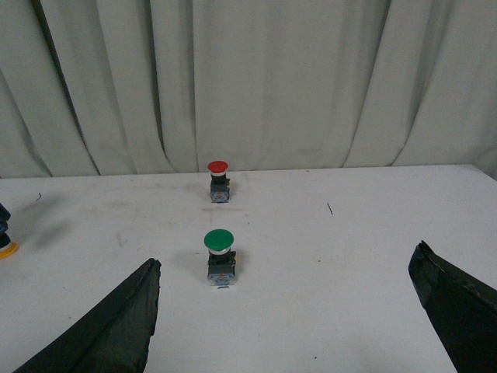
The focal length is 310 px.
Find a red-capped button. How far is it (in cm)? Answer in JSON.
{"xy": [218, 166], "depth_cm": 58.2}
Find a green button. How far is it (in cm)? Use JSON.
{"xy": [218, 240], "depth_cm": 39.9}
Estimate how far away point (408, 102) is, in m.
0.633
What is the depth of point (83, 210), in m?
0.592
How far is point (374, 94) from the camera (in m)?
0.608
